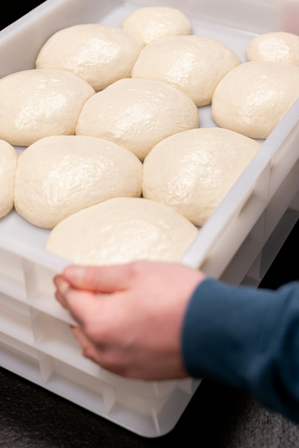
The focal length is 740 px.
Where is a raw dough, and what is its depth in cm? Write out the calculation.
Position in the image: (122, 234)
Endpoints: (48, 238), (196, 229)
Span in the image = √((196 − 48)² + (238 − 229)²) = 148 px
Actual span ≈ 13.0 cm
Depth = focal length × actual span / span in the image = 740 × 13.0 / 148 = 65.0 cm
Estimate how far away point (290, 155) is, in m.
0.721
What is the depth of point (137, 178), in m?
0.757
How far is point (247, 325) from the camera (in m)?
0.493
